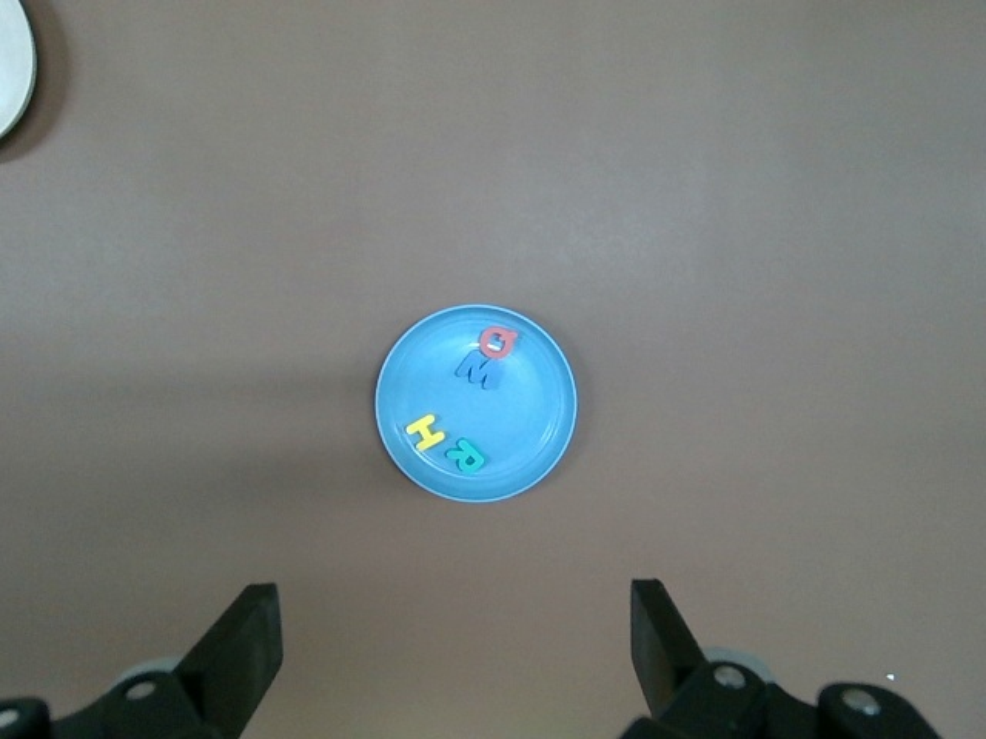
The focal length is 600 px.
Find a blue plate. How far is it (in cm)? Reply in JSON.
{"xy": [478, 401], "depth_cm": 60.7}
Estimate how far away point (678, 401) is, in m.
0.61
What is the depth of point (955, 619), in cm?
64.7
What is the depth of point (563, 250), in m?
0.59
